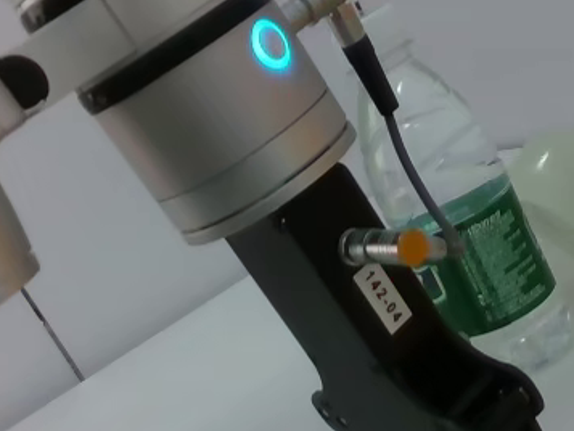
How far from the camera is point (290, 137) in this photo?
0.815 feet

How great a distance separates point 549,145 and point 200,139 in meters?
0.404

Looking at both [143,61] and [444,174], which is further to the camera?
[444,174]

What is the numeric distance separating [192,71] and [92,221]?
0.646m

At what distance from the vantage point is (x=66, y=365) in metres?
0.865

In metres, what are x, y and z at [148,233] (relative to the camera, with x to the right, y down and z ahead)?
(-0.123, 0.017, 0.887)

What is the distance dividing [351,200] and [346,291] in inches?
0.97

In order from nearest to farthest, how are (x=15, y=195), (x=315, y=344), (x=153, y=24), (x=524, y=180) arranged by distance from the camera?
(x=153, y=24)
(x=315, y=344)
(x=524, y=180)
(x=15, y=195)

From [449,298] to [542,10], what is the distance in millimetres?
385

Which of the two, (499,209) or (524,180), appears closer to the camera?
(499,209)

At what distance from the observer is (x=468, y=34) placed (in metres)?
0.836

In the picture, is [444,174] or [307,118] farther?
[444,174]

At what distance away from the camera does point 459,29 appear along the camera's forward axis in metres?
0.842

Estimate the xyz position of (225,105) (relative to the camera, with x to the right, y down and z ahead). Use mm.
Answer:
(-15, -27, 243)

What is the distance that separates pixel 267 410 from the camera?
566mm

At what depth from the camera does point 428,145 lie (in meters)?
0.421

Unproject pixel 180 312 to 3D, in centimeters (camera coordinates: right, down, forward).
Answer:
(-9.7, 9.0, 90.3)

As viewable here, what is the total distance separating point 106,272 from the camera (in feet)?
2.870

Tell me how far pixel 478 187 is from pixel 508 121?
44.7cm

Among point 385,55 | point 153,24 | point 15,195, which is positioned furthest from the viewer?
point 15,195

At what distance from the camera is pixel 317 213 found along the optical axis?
10.04 inches

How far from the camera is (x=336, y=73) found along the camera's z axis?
945 mm

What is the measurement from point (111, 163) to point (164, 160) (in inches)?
25.02
